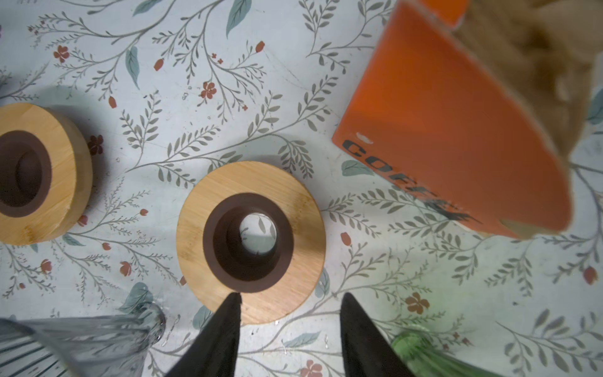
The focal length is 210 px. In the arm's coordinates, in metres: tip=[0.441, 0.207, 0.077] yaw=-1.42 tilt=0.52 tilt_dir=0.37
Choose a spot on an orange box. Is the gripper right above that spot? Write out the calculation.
Orange box: pixel (450, 130)
Spot straight below the gripper: (296, 270)
Gap right in the image ≈ 0.053 m
Gap up in the image ≈ 0.064 m
Image right, in the arm's axes = (cos(yaw), sin(yaw)) = (cos(-1.42), sin(-1.42)) = (0.150, -0.989)
Image up, in the arm's axes = (-sin(yaw), cos(yaw)) = (0.989, 0.150)
Move = gap right * image right + gap up * image up = 0.053 * (0.150, -0.989) + 0.064 * (0.989, 0.150) = (0.071, -0.043) m
Goal = tip + move = (0.441, 0.207) + (0.071, -0.043) = (0.512, 0.164) m
Length of the move = sqrt(0.071^2 + (-0.043)^2) = 0.083 m
Lined up (within 0.02 m)? 0.083 >= 0.02, so no
